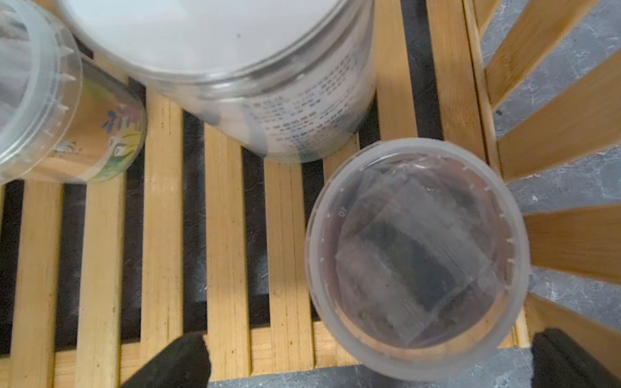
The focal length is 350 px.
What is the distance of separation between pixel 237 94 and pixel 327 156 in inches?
3.56

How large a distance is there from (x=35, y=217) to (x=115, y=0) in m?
0.158

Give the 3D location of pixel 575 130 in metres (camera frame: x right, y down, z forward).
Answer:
(0.086, -0.019, 0.098)

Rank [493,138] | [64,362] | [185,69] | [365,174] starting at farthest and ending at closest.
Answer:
[64,362]
[493,138]
[365,174]
[185,69]

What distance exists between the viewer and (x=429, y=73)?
0.188 metres

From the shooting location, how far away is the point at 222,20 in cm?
8.9

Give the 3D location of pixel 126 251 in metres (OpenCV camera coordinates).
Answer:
(-0.097, 0.028, 0.211)

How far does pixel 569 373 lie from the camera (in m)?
0.072

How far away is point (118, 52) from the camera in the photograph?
0.093 m

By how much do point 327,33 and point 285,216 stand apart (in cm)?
10.9

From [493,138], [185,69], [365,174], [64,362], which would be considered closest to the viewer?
[185,69]

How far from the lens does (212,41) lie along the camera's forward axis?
0.089m

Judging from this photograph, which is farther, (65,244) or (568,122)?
(65,244)

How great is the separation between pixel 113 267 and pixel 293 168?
101 millimetres

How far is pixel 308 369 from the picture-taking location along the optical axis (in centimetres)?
17.3

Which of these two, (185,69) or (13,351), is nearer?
(185,69)

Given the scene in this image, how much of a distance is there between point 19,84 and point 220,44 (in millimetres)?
99

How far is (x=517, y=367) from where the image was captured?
17.1 cm

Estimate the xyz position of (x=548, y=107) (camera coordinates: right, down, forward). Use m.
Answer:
(0.087, -0.030, 0.113)

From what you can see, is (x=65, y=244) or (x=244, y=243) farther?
(x=65, y=244)

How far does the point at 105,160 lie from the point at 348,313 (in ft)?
0.482

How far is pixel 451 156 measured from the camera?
103 millimetres

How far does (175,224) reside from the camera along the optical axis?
19.6cm
